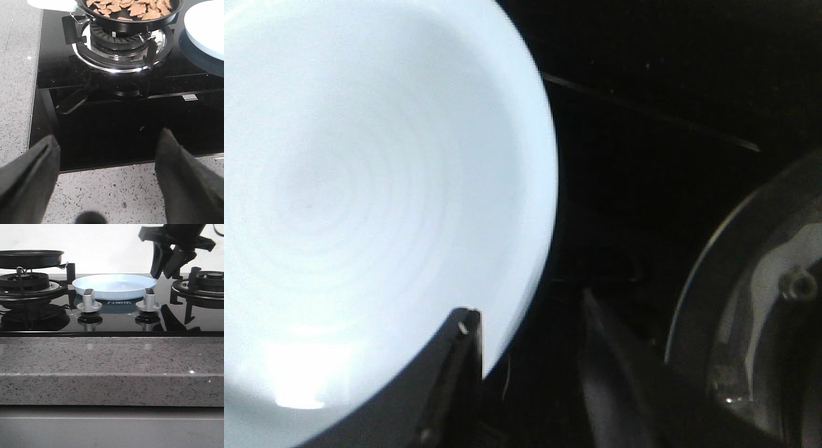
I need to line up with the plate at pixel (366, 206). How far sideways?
Left 61 millimetres

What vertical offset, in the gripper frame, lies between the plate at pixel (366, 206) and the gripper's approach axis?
Up 13 millimetres

